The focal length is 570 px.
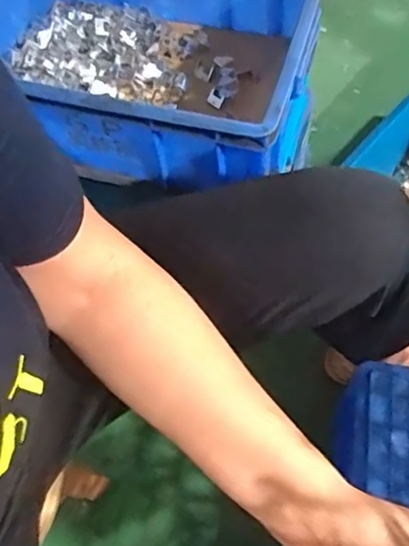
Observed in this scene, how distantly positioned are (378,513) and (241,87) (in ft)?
1.801

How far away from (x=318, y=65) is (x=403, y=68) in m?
0.295

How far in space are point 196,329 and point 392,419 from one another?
0.371m

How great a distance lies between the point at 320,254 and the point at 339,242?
0.059 feet

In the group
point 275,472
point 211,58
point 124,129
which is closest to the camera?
point 275,472

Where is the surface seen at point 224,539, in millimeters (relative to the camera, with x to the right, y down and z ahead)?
(26, 342, 766)

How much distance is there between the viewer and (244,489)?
1.226ft

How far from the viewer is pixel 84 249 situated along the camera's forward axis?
0.372 metres

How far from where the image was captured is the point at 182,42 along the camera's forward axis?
775mm

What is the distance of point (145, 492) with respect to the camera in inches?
31.65

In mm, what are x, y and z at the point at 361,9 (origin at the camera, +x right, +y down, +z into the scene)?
(357, -596, 1248)

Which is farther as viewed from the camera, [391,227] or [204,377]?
[391,227]

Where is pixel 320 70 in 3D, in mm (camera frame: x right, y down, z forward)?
(233, -407, 1115)

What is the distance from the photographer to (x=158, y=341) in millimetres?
381

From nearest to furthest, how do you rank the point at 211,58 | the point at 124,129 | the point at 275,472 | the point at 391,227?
the point at 275,472
the point at 391,227
the point at 124,129
the point at 211,58

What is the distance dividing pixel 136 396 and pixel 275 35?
57.3 centimetres

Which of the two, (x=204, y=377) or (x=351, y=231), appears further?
(x=351, y=231)

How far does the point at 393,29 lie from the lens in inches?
49.10

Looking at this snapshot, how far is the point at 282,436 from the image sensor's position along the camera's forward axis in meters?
0.375

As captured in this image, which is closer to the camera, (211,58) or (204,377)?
(204,377)

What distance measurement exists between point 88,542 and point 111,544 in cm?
4.9

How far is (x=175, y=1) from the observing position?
29.92 inches

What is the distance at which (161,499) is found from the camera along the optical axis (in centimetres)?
79.7
